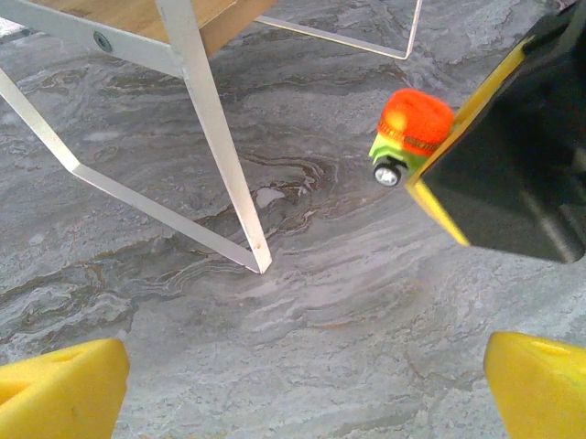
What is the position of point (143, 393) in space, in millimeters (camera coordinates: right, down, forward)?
(-89, 100, 206)

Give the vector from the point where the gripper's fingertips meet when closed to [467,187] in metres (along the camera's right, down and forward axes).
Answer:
(0.055, -0.046, 0.026)

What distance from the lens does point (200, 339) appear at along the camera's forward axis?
22.2 centimetres

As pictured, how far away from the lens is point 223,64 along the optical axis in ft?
1.28

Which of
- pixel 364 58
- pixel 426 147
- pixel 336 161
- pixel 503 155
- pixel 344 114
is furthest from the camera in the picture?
pixel 364 58

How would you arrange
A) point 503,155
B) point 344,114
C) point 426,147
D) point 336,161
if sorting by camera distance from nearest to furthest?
point 503,155, point 426,147, point 336,161, point 344,114

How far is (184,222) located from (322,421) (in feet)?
0.54

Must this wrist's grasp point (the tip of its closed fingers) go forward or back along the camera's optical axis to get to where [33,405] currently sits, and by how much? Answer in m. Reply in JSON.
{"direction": "back", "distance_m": 0.030}

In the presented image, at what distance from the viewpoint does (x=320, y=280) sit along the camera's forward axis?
0.789ft

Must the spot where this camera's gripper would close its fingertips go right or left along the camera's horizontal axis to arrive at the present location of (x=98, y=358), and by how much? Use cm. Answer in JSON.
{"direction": "left", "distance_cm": 4.7}

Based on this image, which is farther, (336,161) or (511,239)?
(336,161)

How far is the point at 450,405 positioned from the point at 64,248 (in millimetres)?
279

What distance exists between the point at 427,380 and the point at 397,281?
0.204 ft

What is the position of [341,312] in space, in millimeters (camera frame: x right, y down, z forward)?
(28, 58, 227)

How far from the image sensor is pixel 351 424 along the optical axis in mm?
191

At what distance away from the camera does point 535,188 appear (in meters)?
0.11

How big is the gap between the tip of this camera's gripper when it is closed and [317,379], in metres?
0.13

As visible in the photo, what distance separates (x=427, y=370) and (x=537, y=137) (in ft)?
0.50

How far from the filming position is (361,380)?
0.669 ft

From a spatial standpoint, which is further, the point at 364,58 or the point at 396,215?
the point at 364,58

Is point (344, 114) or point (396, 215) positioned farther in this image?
point (344, 114)

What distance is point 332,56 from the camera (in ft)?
1.28

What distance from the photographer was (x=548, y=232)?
4.38 inches

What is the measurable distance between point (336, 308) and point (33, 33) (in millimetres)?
523

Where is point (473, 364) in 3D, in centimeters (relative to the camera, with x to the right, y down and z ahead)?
(10.1, 8.3, 20.5)

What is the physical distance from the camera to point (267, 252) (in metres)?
0.23

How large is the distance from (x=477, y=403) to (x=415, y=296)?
0.07 m
